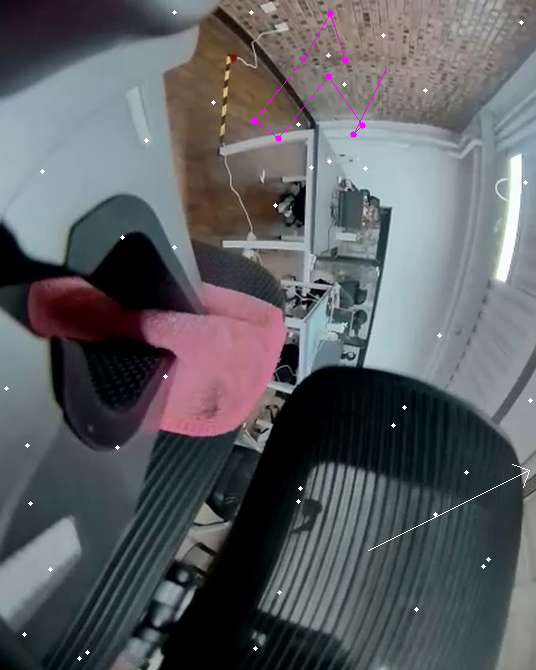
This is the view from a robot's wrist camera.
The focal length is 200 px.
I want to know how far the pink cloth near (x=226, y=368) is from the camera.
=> 0.10 m or so.
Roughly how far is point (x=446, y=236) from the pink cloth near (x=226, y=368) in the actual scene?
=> ~3.57 m
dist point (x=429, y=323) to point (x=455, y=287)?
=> About 0.98 m, straight-line.
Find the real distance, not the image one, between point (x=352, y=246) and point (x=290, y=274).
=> Around 1.26 m, point to point.
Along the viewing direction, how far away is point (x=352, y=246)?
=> 2.98 m from the camera.
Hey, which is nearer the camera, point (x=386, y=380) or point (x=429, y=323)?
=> Closer: point (x=386, y=380)
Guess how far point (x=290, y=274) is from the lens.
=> 2.81 m or so.
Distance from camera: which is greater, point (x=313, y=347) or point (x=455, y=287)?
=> Looks like point (x=455, y=287).
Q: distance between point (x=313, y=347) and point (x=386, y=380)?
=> Best guess: 1.54 m.
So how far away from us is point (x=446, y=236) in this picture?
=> Its depth is about 2.02 m.
